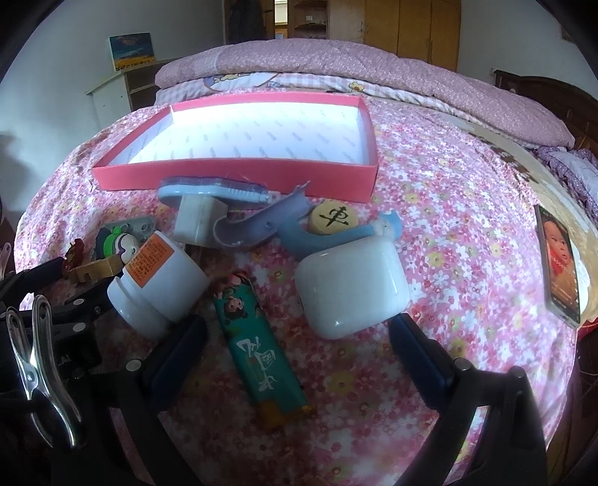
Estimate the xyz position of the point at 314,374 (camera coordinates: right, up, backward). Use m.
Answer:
(0.007, -0.058, -0.098)

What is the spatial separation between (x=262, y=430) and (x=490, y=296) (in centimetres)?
15.9

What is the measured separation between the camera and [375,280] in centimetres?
10.5

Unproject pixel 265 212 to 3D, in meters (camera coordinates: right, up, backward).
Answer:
(-0.021, 0.025, -0.142)

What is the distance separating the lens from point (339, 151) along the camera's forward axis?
201 mm

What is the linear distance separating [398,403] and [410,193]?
156 mm

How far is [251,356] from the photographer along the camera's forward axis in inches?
3.72

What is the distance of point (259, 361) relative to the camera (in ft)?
0.306

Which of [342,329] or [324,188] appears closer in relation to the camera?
[342,329]

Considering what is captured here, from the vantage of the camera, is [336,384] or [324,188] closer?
[336,384]

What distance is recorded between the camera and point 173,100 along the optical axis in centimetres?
63.6

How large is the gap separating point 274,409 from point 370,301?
65 millimetres

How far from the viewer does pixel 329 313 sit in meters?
0.099

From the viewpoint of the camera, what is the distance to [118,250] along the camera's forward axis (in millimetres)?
113

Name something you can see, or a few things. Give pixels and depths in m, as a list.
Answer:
- white bottle [161,280]: 0.087 m
- green lighter [258,351]: 0.096 m

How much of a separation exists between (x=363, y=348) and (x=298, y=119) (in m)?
0.256

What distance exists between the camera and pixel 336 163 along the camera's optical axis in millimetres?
137

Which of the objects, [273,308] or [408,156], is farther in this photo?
[408,156]
